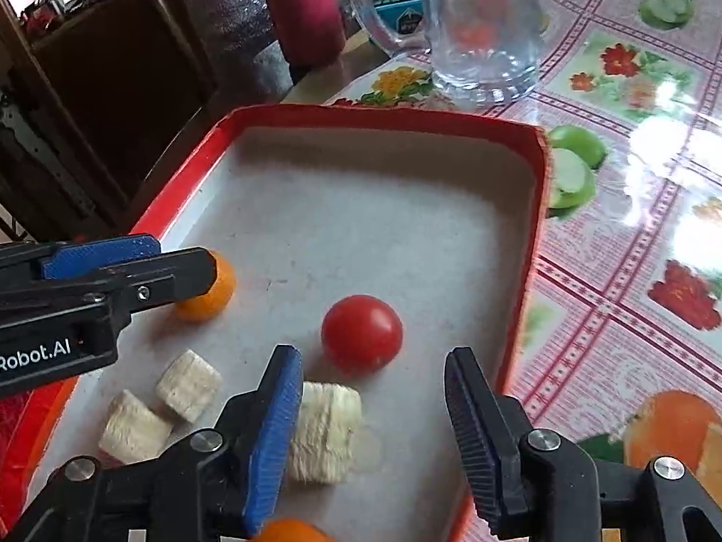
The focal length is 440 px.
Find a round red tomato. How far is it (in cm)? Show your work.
Position in the image: (360, 334)
Edge pixels: (332, 363), (389, 306)
Size in pixels = √((389 - 332)² + (363 - 306)²) = 81 px
Actual size ≈ 3.2 cm
Distance from the camera = focal length × actual size / size in pixels = 440 × 3.2 / 81 = 17.4 cm
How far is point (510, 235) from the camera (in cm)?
20.4
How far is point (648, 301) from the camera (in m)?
0.169
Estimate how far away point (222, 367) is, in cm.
19.3
